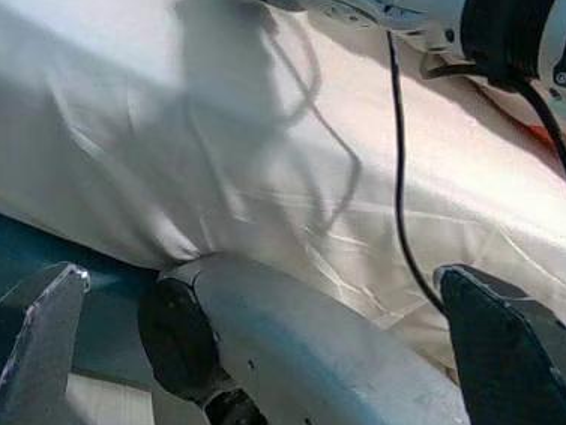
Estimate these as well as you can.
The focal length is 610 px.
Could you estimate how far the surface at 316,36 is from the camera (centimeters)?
roughly 47.6 centimeters
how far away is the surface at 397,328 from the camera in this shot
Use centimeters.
roughly 52.2 centimeters
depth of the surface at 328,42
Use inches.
roughly 18.8 inches
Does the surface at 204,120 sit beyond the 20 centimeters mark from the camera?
yes
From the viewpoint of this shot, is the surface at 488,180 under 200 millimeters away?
no
